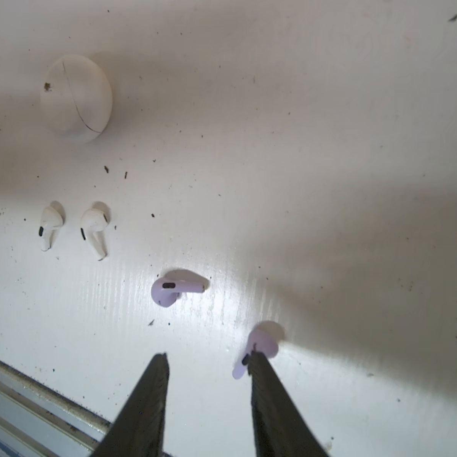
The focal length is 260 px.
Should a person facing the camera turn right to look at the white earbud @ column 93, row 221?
Yes.

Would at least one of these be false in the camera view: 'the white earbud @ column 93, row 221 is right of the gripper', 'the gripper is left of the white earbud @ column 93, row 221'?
Yes.

